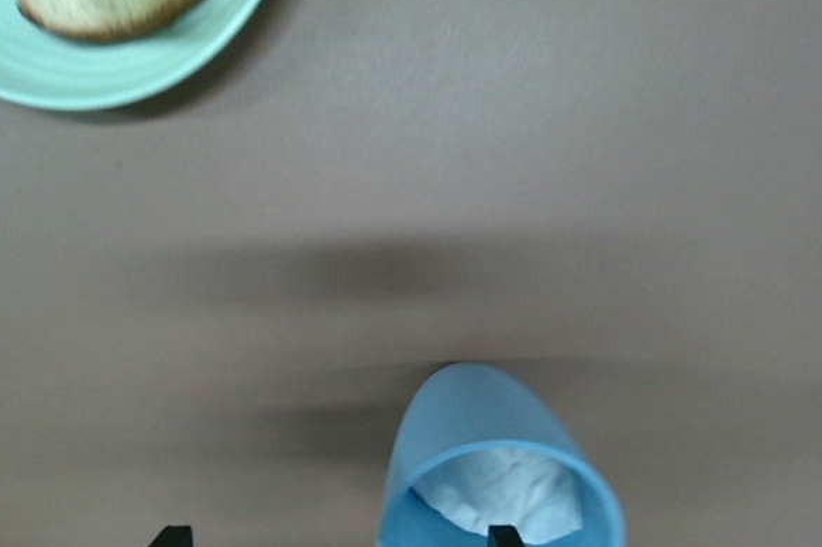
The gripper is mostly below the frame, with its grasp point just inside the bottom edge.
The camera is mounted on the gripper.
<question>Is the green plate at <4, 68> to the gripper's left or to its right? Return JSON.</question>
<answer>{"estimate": "left"}</answer>
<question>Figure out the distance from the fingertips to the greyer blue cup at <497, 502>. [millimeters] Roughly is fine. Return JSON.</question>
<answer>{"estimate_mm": 92}</answer>
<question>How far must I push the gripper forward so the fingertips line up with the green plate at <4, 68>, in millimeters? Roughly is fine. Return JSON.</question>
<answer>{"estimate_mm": 72}</answer>
